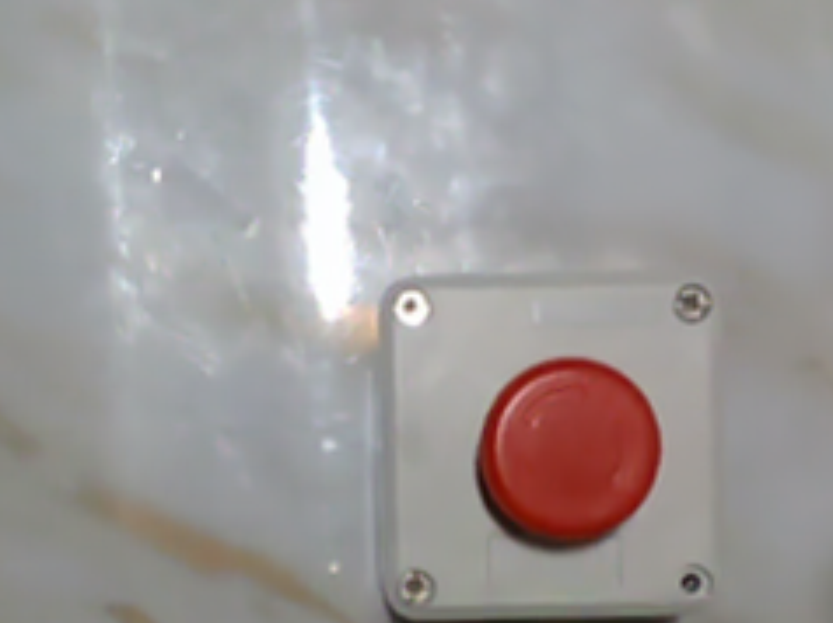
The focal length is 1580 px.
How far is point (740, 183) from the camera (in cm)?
39.5
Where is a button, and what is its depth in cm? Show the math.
Location: (572, 453)
Edges: (568, 358), (568, 544)
Span in the image = 544 - 358 = 186 px
Physical span ≈ 3.6 cm
Depth = focal length · physical span / span in the image = 1580 · 3.6 / 186 = 30.6 cm
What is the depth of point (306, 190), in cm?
39.3
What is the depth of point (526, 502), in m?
0.306
